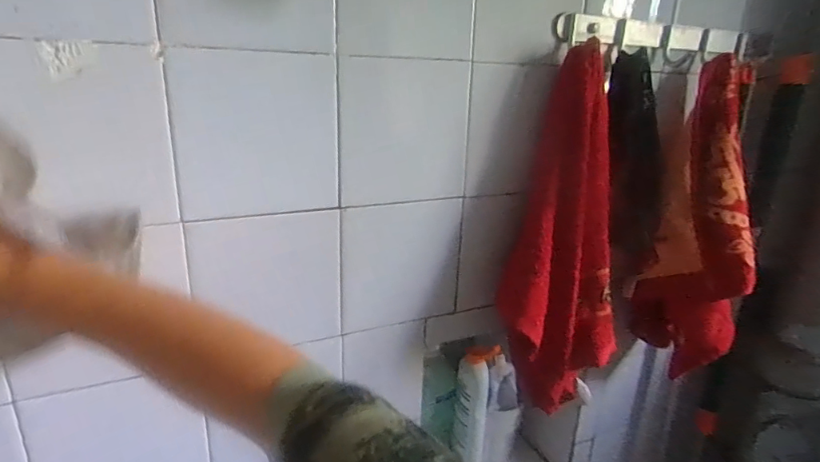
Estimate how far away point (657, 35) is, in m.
0.627
